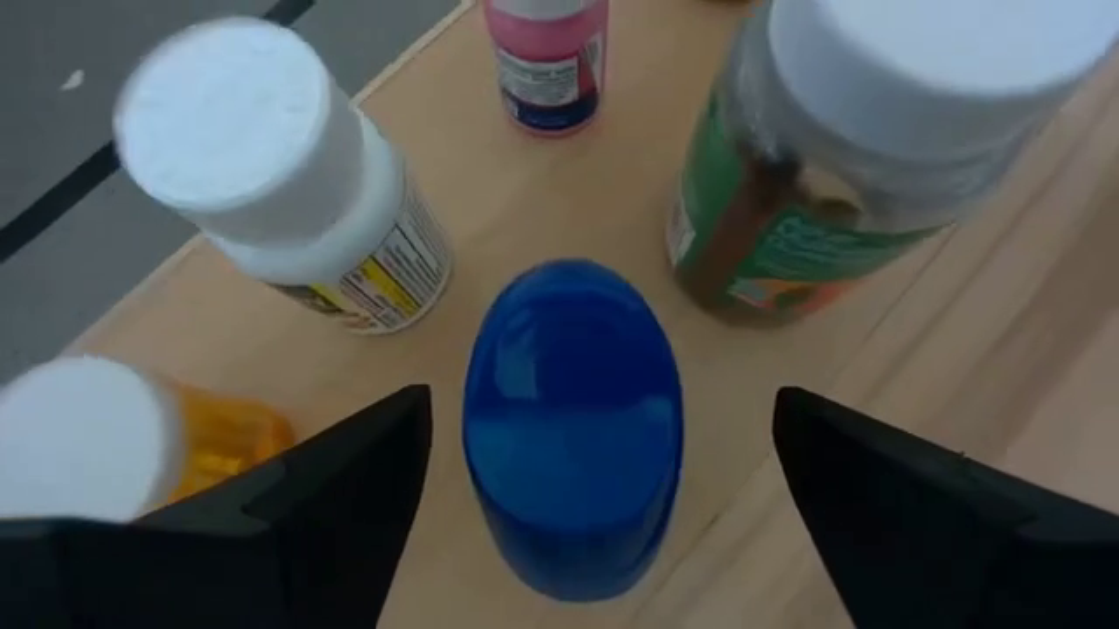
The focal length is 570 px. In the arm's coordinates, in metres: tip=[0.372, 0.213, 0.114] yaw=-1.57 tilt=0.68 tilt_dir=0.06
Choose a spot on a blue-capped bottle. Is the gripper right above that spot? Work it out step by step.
Blue-capped bottle: pixel (572, 420)
Where the gripper would land: (615, 418)
Gap right in the image: about -0.008 m
Gap up in the image: about -0.003 m
Image right, in the arm's axes = (cos(yaw), sin(yaw)) = (cos(-1.57), sin(-1.57)) = (0.001, -1.000)
Image up, in the arm's axes = (-sin(yaw), cos(yaw)) = (1.000, 0.001)
Move = gap right * image right + gap up * image up = -0.008 * (0.001, -1.000) + (-0.003) * (1.000, 0.001) = (-0.003, 0.008) m
Target = tip + move = (0.372, 0.213) + (-0.003, 0.008) = (0.369, 0.221) m
Distance to move = sqrt((-0.003)^2 + 0.008^2) = 0.009 m
Lined up (within 0.02 m)? 0.009 < 0.02, so yes
